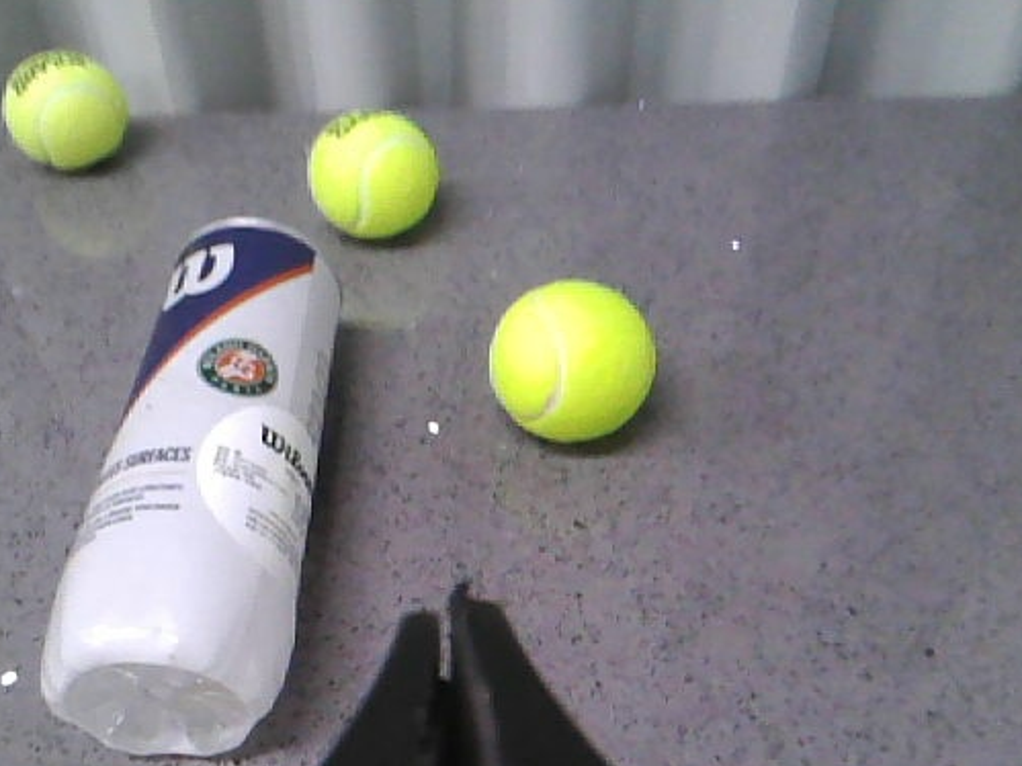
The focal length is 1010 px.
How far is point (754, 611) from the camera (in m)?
0.360
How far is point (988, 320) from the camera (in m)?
0.475
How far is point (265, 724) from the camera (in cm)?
33.6
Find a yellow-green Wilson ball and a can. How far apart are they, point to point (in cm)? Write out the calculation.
Yellow-green Wilson ball: at (574, 353), depth: about 38.6 cm
Can: at (168, 640), depth: about 28.4 cm
Gap across the image: about 15.4 cm
Depth gap = 38.6 - 28.4 = 10.2 cm
Distance = sqrt(gap across the image^2 + depth gap^2) = sqrt(15.4^2 + 10.2^2) = 18.5 cm
